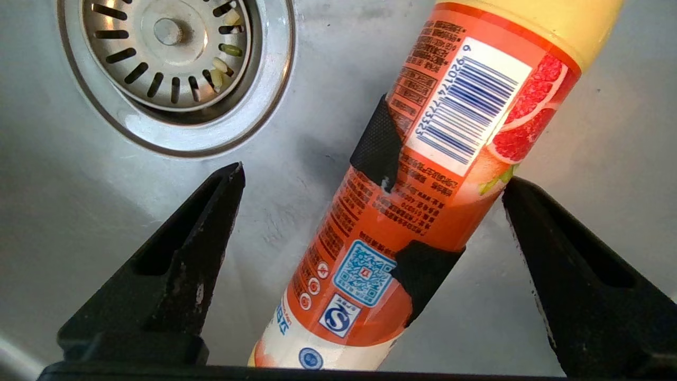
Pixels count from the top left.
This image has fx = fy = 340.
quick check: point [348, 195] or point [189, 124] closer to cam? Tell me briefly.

Point [348, 195], it seems.

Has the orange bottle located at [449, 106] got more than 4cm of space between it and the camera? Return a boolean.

true

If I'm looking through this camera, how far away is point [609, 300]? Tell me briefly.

It's roughly 7.2cm from the lens.

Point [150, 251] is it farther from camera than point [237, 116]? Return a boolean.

false

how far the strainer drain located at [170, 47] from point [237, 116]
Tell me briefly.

Straight line: 4.9cm.

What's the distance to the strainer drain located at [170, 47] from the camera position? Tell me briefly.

About 16.8cm from the camera.

